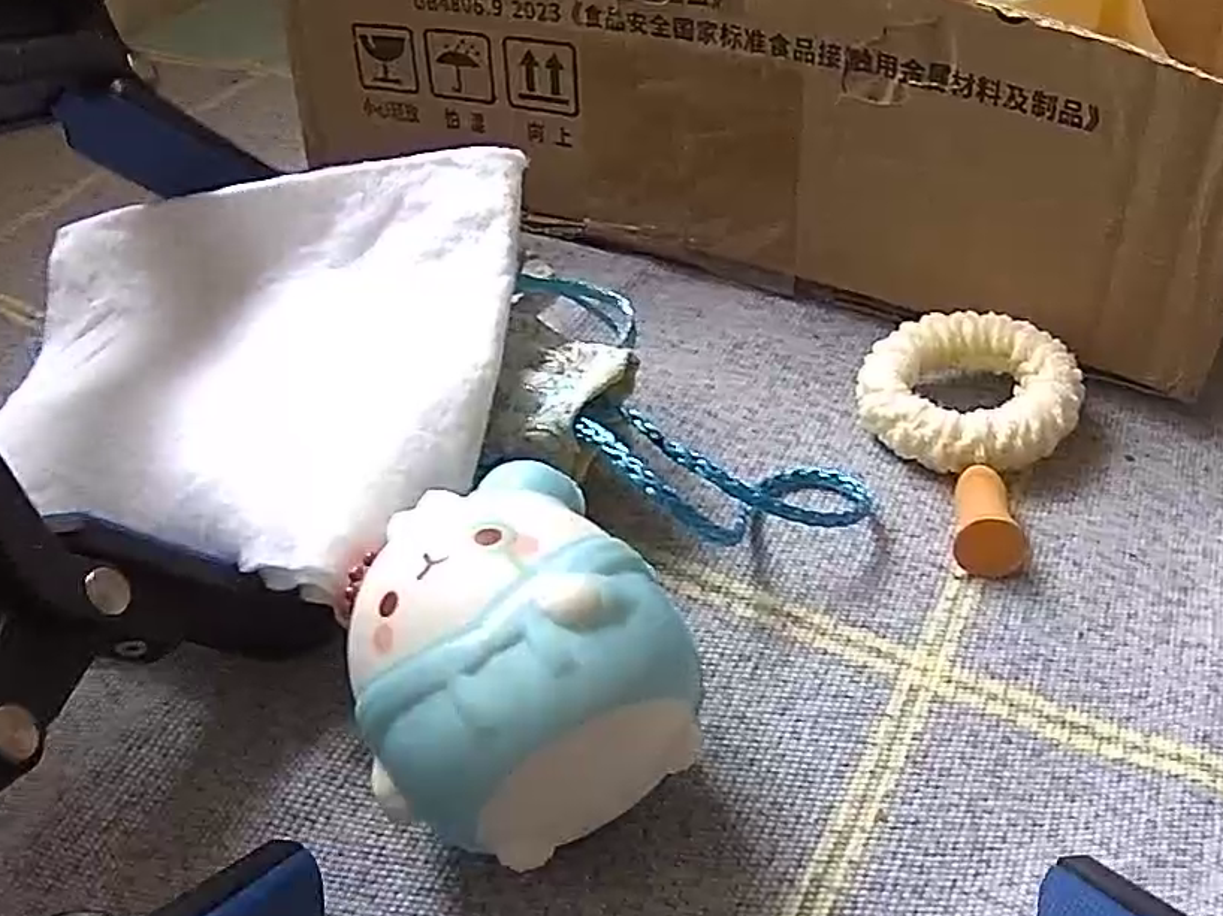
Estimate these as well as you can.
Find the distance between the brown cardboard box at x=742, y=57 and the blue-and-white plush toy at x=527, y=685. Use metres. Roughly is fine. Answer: 0.16 m
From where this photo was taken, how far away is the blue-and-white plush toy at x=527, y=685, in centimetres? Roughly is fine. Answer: 13 cm
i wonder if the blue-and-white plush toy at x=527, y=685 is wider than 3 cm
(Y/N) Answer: Y
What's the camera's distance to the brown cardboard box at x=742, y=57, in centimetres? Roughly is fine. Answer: 22 cm
